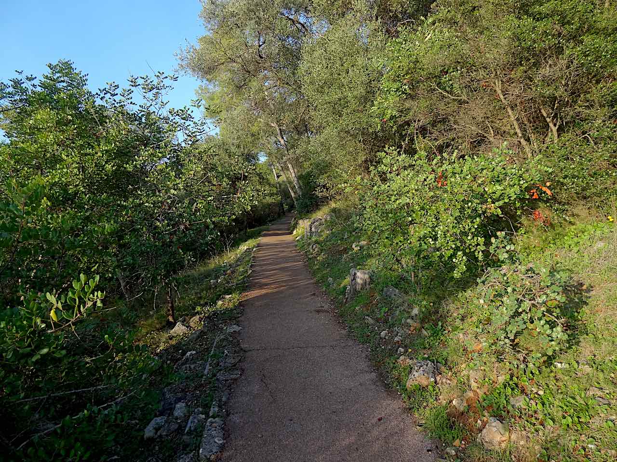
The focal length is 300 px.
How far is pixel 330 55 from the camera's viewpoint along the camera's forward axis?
39.0ft

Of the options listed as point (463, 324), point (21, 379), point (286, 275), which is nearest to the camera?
point (21, 379)

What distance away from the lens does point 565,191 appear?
5.77m

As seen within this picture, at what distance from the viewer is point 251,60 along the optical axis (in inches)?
700

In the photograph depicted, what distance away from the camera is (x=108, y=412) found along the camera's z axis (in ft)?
9.00

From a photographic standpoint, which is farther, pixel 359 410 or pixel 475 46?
pixel 475 46

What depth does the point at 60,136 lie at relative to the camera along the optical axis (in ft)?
22.8

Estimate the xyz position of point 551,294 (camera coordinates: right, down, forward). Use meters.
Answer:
(2.77, 0.73, 3.43)

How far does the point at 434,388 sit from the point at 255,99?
1919 cm

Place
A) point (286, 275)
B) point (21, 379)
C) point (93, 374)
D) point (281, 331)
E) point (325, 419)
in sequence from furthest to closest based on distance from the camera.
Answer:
point (286, 275)
point (281, 331)
point (325, 419)
point (93, 374)
point (21, 379)

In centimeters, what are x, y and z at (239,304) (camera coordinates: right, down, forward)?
(-190, 204, 834)

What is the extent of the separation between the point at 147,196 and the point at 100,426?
521 centimetres

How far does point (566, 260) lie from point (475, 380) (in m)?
2.89

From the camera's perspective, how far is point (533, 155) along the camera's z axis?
6.82 m

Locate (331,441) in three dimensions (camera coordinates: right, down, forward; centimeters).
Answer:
(27, 247, 354)

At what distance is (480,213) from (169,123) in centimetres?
742

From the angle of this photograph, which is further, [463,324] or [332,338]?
[332,338]

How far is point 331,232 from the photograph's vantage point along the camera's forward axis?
1322 cm

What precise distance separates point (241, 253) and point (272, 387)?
1186cm

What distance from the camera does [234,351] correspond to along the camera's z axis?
5762mm

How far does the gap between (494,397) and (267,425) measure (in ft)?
9.03

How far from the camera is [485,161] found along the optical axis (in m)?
4.99
